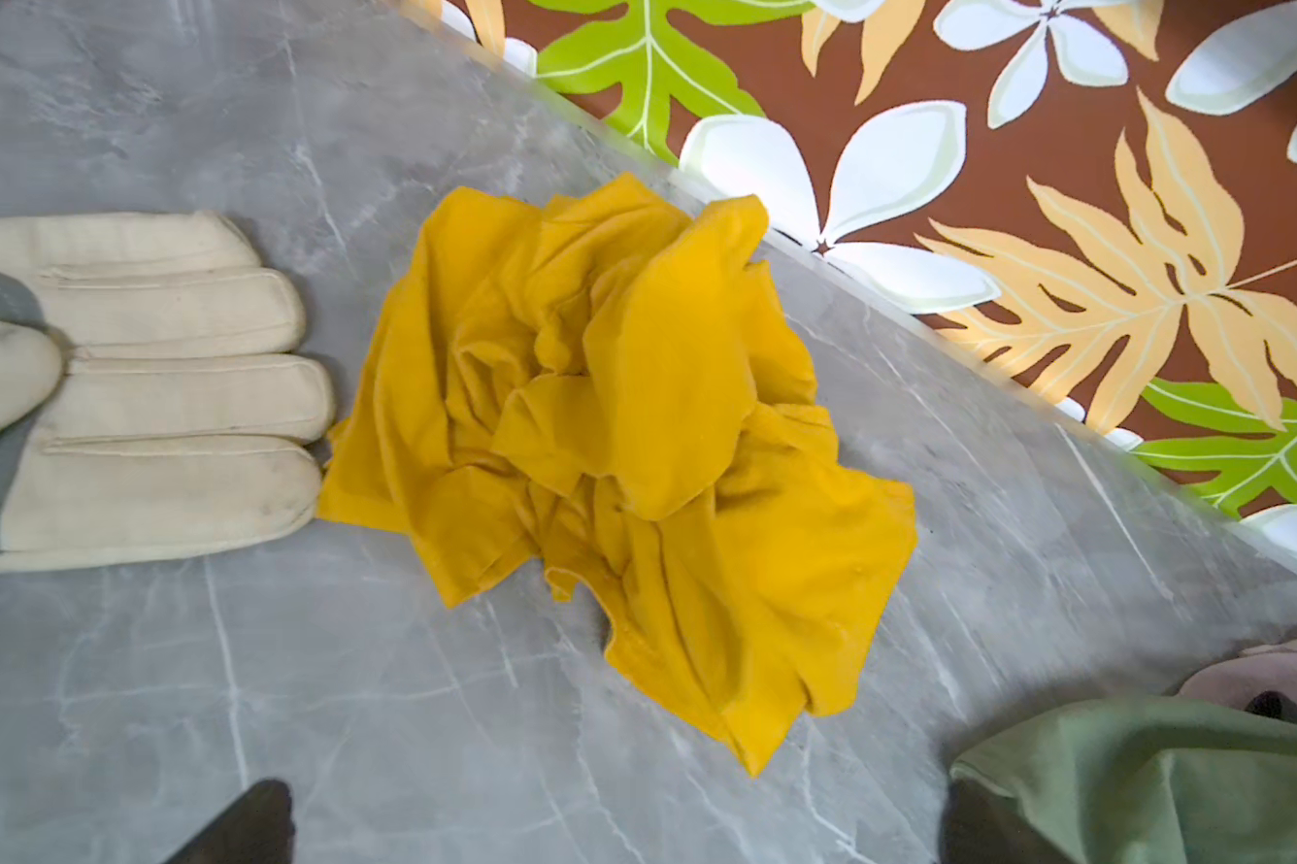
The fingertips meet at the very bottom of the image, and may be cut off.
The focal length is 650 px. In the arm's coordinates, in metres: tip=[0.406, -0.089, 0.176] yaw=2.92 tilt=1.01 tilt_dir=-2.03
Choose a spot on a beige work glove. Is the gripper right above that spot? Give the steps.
Beige work glove: at (37, 381)
Where the gripper would land: (442, 836)
Offset right in the image ~ -0.157 m
Offset up in the image ~ 0.131 m
Image right, in the arm's axes = (cos(yaw), sin(yaw)) = (cos(2.92), sin(2.92)) = (-0.976, 0.220)
Image up, in the arm's axes = (-sin(yaw), cos(yaw)) = (-0.220, -0.976)
Move = offset right * image right + offset up * image up = -0.157 * (-0.976, 0.220) + 0.131 * (-0.220, -0.976) = (0.124, -0.162) m
Goal = tip + move = (0.406, -0.089) + (0.124, -0.162) = (0.530, -0.251) m
Distance to move = sqrt(0.124**2 + (-0.162)**2) = 0.204 m
Lined up (within 0.02 m)? 0.204 >= 0.02, so no
